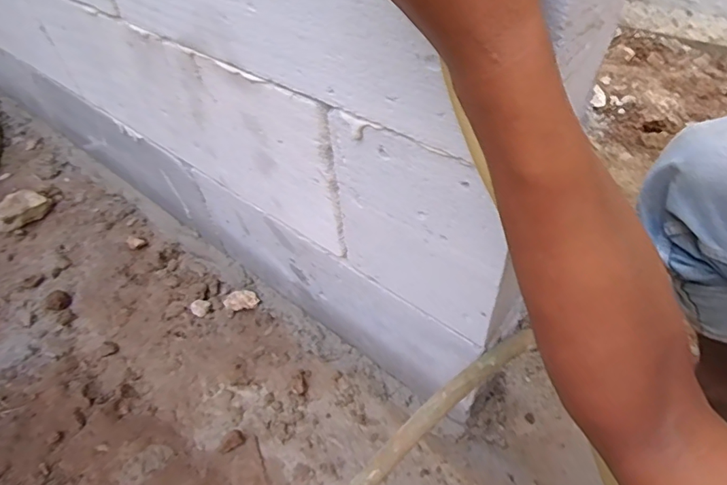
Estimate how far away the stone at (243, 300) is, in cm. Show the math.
Endpoints: (222, 303), (259, 297)
Physical size ≈ 6.0 cm
Apparent size = sqrt((259 - 222)^2 + (303 - 297)^2) = 37 px
Focal length ≈ 470 px
Depth = focal length * physical size / apparent size = 470 * 6.0 / 37 = 76.2 cm
